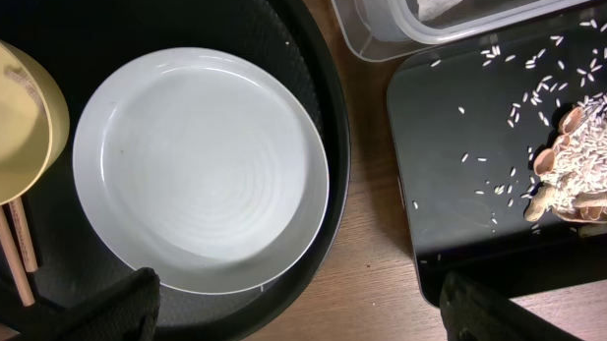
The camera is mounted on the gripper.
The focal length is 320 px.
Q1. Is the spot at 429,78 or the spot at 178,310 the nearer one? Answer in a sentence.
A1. Weighing the spot at 429,78 against the spot at 178,310 for camera distance, the nearer is the spot at 429,78.

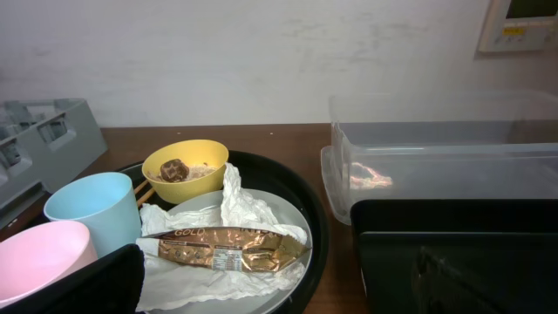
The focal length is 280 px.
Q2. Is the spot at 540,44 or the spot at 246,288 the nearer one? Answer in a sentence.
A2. Weighing the spot at 540,44 against the spot at 246,288 for camera distance, the nearer is the spot at 246,288.

